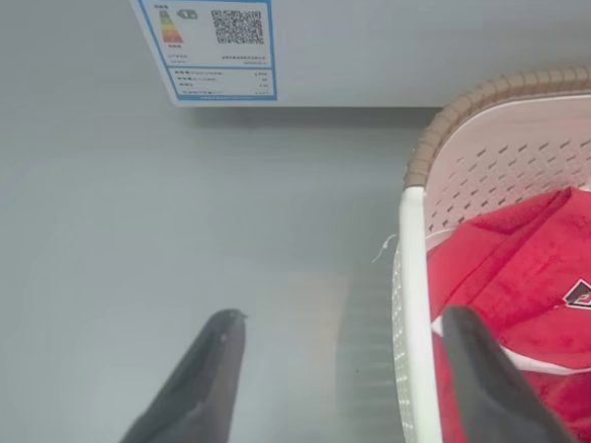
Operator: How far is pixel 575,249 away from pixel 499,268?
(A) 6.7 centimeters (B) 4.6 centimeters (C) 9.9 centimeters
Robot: B
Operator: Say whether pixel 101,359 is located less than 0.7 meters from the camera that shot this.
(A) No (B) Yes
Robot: B
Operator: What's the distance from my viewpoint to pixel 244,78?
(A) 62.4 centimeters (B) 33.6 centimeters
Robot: B
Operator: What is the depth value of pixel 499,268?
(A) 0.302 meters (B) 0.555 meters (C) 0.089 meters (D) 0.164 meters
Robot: A
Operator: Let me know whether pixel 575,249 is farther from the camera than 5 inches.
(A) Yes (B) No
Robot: A
